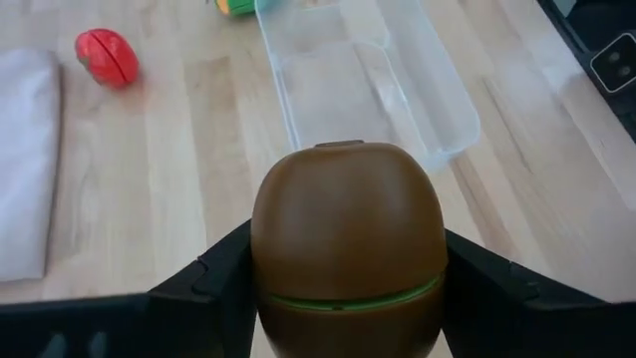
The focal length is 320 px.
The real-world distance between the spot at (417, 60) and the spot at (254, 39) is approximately 18.2 cm.
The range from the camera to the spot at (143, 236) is 28.5 cm.
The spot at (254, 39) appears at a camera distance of 36.5 cm.
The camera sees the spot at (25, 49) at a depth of 33.8 cm.
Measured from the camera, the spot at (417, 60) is 35.0 cm away.
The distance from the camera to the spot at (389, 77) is 34.2 cm.
